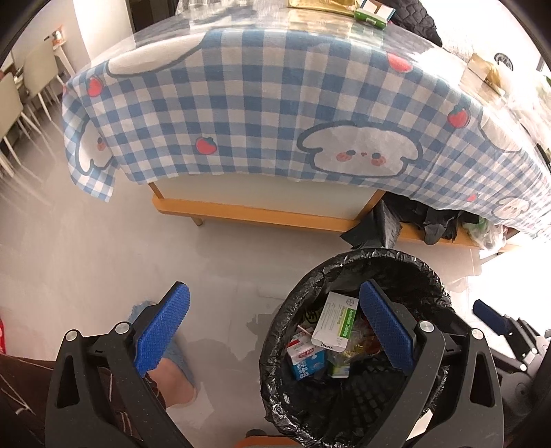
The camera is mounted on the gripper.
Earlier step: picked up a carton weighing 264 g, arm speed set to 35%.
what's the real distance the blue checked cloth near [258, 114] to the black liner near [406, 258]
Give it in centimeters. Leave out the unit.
25.0
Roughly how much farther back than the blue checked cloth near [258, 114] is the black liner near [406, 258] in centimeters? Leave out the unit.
8.1
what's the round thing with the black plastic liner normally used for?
Holding trash
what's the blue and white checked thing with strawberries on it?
It's a tablecloth draped over the table.
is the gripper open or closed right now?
The gripper is open, with its two blue-padded fingers spread apart.
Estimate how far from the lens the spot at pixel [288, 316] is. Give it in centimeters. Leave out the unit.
21.4
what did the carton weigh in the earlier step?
The carton weighed 264 g.
